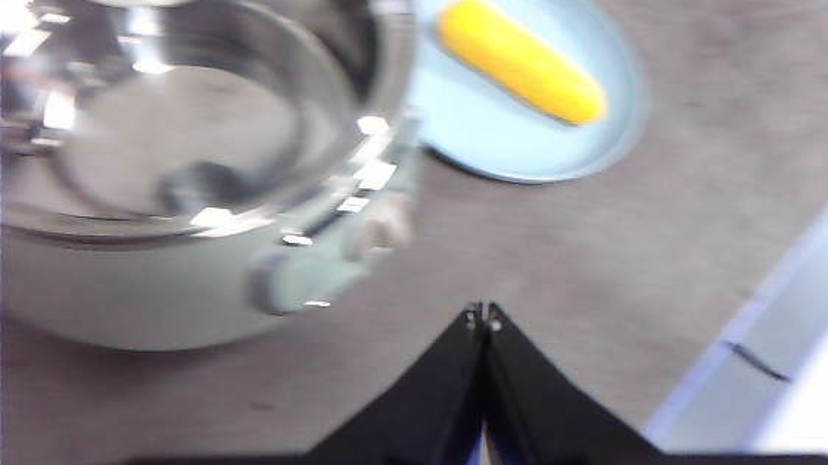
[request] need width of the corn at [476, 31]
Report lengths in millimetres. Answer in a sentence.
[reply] The corn at [476, 31] measures 42 mm across.
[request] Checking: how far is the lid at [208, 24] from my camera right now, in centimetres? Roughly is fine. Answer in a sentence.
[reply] Relative to the camera, the lid at [208, 24] sits at a depth of 38 cm.
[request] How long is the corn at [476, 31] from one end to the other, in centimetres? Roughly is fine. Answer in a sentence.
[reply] The estimate for the length of the corn at [476, 31] is 14 cm.
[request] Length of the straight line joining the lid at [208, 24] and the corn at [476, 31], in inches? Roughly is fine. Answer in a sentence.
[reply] Taking depth into account, the lid at [208, 24] and the corn at [476, 31] are 7 in apart.
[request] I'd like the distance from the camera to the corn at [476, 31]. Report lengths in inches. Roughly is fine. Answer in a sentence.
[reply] Looking through the camera, the corn at [476, 31] is about 19 in away.
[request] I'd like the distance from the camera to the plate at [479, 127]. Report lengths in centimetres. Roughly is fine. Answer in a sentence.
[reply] From where the picture was taken, the plate at [479, 127] is about 47 cm away.
